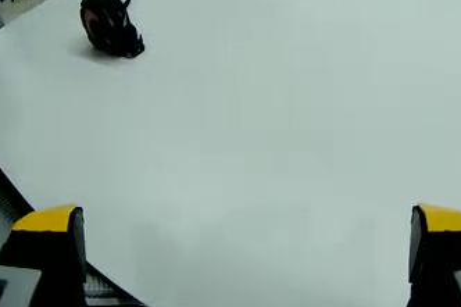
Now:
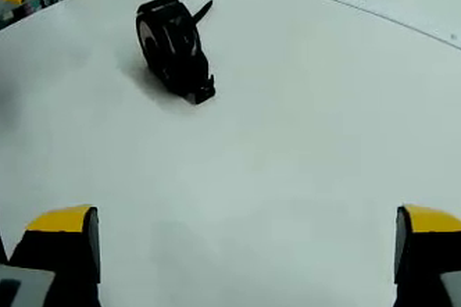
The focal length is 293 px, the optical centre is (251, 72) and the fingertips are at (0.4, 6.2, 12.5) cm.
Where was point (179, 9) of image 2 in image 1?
out of view
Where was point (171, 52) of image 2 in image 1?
[111, 25]
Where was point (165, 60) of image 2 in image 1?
[108, 32]
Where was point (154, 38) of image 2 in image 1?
[97, 18]
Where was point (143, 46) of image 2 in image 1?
[88, 30]
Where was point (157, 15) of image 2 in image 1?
[97, 2]
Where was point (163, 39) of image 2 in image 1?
[103, 17]
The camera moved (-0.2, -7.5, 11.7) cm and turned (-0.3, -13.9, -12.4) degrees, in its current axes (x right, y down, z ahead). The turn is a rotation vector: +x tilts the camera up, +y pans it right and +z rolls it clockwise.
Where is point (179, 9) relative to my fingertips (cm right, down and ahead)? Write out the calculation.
Same point in image 1: out of view, so can't triangulate
Estimated depth: about 28.5 cm
Right of the camera: about -7.2 cm
Down from the camera: about -6.4 cm
Offset = (right, down, depth) - fingertips = (-7.2, -6.4, 28.5) - (0.4, 6.2, 12.5) = (-7.6, -12.6, 16.0) cm
Between the fingers? no
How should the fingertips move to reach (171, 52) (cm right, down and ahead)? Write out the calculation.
Same point in image 1: (111, 25)
Lens distortion: too large to triangulate
Estimated depth: about 27.9 cm
Right of the camera: about -7.8 cm
Down from the camera: about -2.0 cm
Offset = (right, down, depth) - fingertips = (-7.8, -2.0, 27.9) - (0.4, 6.2, 12.5) = (-8.2, -8.2, 15.4) cm
Between the fingers? no
